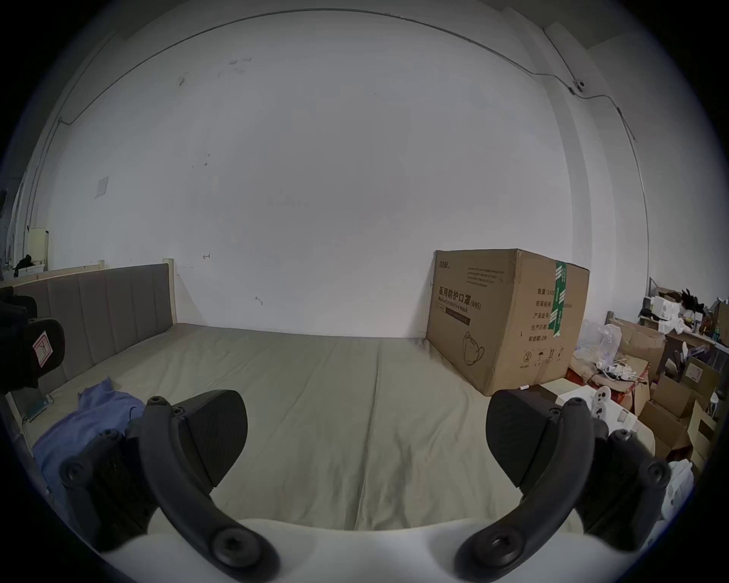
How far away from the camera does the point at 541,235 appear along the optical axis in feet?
3.900

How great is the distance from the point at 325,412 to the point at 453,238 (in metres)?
1.054

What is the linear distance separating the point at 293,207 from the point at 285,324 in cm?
60.7

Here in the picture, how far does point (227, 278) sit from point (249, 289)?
0.476ft

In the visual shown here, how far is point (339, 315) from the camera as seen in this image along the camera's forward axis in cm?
111.4

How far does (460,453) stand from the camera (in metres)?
0.369

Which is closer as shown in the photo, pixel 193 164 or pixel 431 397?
pixel 431 397

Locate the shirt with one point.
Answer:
(90, 421)

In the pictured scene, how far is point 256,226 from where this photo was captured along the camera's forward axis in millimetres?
985

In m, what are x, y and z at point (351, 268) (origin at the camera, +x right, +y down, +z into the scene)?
(-0.068, -0.117, 1.085)

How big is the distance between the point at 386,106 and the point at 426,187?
561mm

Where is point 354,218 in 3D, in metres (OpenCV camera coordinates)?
(-0.052, -0.372, 1.045)

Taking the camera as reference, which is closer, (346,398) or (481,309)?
(346,398)

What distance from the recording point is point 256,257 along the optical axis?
1010 mm

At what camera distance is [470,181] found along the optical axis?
1.064 m

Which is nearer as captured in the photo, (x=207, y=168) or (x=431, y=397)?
(x=431, y=397)

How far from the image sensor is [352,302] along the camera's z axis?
3.652 ft

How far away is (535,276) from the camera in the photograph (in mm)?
551
